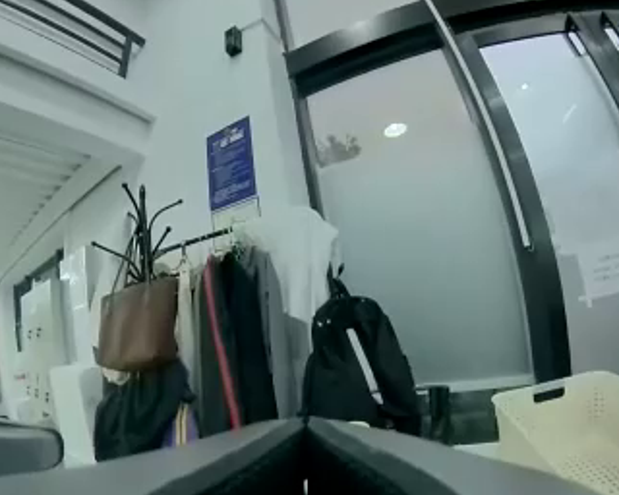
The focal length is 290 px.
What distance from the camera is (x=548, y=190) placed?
109.9 centimetres

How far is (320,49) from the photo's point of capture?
5.184ft

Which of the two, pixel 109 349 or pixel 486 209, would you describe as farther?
pixel 486 209

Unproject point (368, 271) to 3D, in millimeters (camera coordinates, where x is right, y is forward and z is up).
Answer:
(295, 1440, -119)

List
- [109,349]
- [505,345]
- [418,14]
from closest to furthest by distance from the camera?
1. [109,349]
2. [505,345]
3. [418,14]

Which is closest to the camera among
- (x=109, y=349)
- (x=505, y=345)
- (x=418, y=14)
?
(x=109, y=349)

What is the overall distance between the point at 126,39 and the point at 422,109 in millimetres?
2449

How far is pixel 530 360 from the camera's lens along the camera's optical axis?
1.043 meters

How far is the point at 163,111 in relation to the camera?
69.15 inches

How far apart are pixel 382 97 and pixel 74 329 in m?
2.156

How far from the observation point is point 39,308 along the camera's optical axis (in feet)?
4.826

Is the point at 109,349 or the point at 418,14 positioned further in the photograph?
the point at 418,14

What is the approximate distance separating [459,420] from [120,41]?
3.589 meters

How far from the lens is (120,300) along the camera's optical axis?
88.5 cm

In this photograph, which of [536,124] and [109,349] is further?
[536,124]

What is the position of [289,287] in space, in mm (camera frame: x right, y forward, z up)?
(-71, 1012, -138)

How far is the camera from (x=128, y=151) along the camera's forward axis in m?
1.750

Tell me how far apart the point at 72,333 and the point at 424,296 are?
1.939 metres

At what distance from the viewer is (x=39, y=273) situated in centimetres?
304.8

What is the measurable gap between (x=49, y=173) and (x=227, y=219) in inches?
77.94

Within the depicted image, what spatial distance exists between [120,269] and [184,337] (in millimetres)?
348

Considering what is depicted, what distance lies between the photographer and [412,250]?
1360 millimetres

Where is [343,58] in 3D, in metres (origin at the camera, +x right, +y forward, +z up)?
(0.196, 1.563, 1.103)
